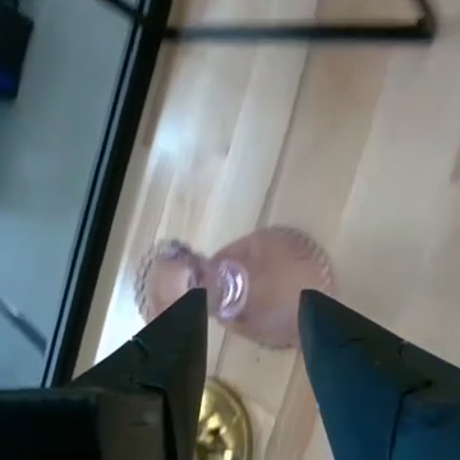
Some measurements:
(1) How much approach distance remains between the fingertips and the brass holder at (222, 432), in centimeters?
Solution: 8.8 centimeters
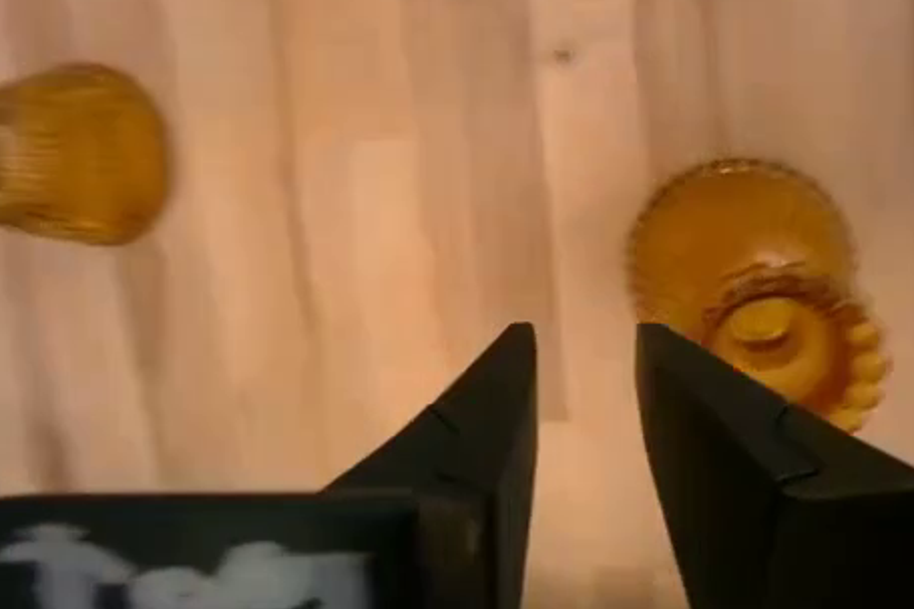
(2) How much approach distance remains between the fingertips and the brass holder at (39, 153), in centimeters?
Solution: 11.2 centimeters
